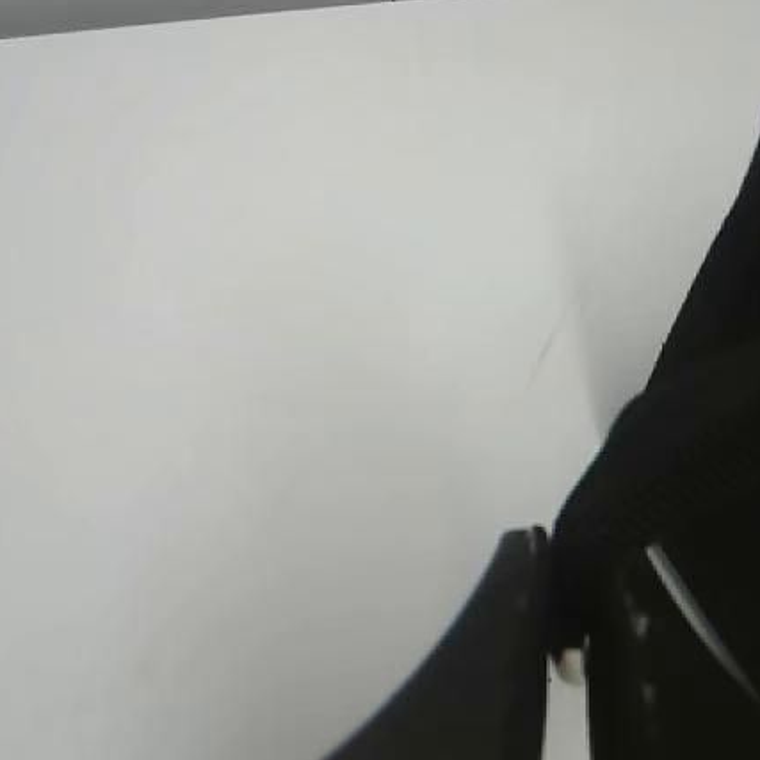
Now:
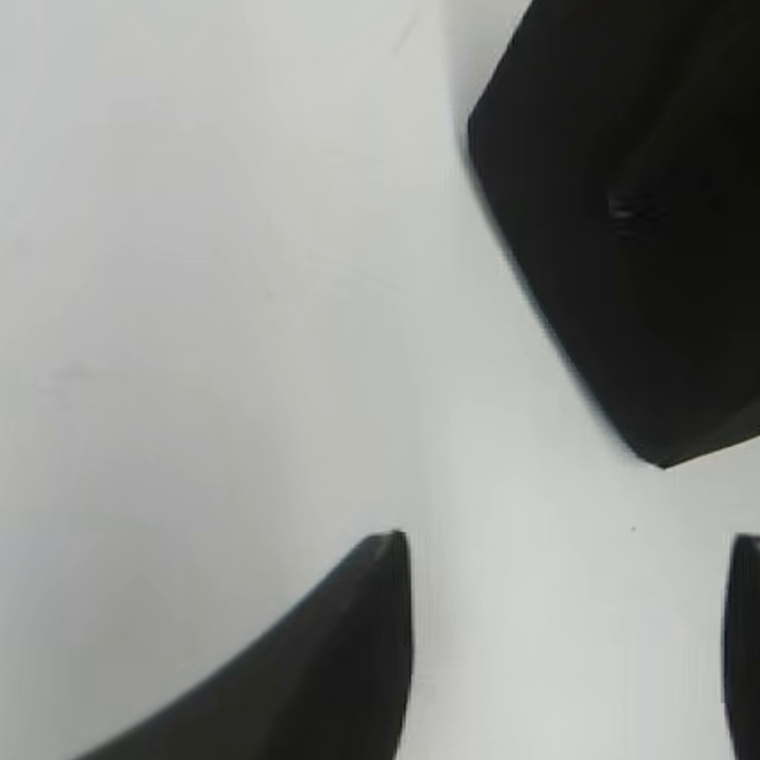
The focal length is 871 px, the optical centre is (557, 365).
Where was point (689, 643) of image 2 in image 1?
out of view
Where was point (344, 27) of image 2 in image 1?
[394, 350]
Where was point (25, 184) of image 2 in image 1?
[34, 591]
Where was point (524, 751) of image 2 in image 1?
out of view
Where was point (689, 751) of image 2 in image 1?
out of view
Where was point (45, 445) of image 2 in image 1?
out of view
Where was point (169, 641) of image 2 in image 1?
out of view
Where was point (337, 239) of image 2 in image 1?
[397, 604]
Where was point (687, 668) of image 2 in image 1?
out of view
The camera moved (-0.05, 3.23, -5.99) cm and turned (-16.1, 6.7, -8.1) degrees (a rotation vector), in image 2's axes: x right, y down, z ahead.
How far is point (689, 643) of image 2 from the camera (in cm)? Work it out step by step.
Same point in image 1: out of view, so can't triangulate
Estimated depth ≈ 27.8 cm
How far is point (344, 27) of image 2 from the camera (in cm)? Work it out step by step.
Same point in image 1: (394, 350)
Lens distortion: small
With the camera's turn undone = (394, 350) rotated by (16.1, -6.7, 8.1) degrees = (297, 60)
Disparity in x = 297 - 344 = -47 px
Pixels from centre = 297 - 557 = -260 px
Depth = (focal length × move right - pixels from centre × move ahead) / disparity = (871 × (-0.05) - (-260) × (-5.99)) / (-47) = (-43.55 - 1557.4) / (-47) = -1600.95 / (-47) = 34.1 cm
